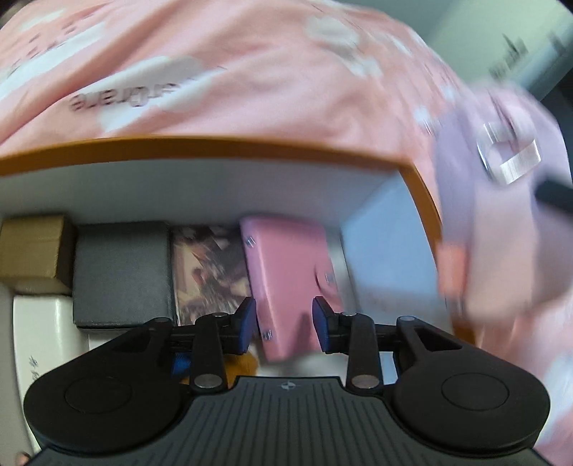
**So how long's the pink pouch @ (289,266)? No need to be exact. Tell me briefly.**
The overall length of the pink pouch @ (289,266) works out to 11 cm.

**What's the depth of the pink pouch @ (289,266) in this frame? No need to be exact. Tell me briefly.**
The pink pouch @ (289,266) appears at a camera distance of 21 cm.

